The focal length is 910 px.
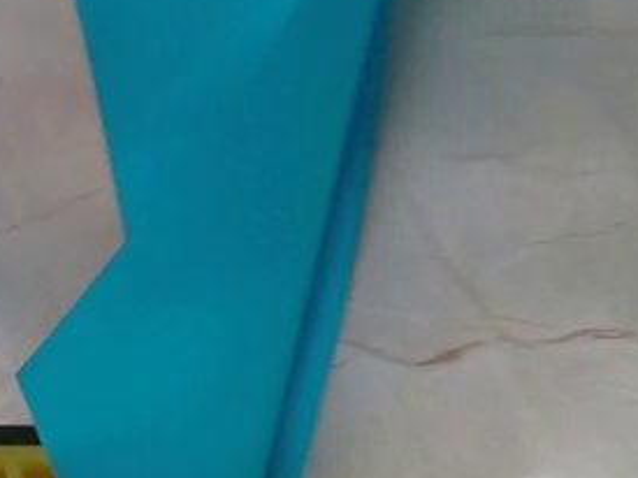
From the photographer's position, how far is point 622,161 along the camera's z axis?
0.123m

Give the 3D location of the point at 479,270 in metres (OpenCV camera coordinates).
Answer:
(0.023, 0.005, 0.139)

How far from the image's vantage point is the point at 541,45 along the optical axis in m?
0.127

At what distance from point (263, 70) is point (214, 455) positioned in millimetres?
66

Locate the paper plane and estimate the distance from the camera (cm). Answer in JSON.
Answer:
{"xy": [230, 254], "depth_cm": 14.5}

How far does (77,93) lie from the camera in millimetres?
196

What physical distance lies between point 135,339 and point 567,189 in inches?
2.67

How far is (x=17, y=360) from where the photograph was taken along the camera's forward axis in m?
0.237

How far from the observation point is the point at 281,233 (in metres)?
0.147

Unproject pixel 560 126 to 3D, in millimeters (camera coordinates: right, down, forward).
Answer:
(31, -15, 127)

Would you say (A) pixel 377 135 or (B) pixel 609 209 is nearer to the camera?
(B) pixel 609 209

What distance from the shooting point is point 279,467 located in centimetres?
16.8

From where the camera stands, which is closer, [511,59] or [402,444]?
[511,59]

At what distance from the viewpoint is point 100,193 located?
197 mm

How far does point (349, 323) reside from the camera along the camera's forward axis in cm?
15.8

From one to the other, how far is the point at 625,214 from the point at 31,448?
11.8 cm

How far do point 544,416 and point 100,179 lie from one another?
0.107m

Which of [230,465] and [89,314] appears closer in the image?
[89,314]
